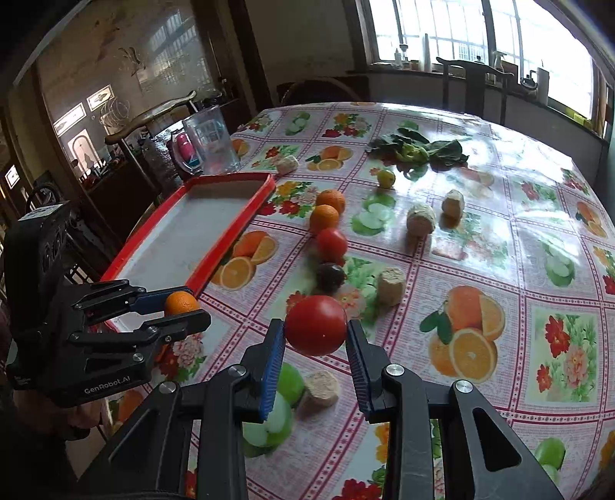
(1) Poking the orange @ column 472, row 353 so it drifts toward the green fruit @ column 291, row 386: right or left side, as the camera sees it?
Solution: right
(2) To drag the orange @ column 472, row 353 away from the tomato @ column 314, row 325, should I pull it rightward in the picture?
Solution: yes
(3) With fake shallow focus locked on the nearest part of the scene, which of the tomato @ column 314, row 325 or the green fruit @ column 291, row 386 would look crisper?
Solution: the tomato
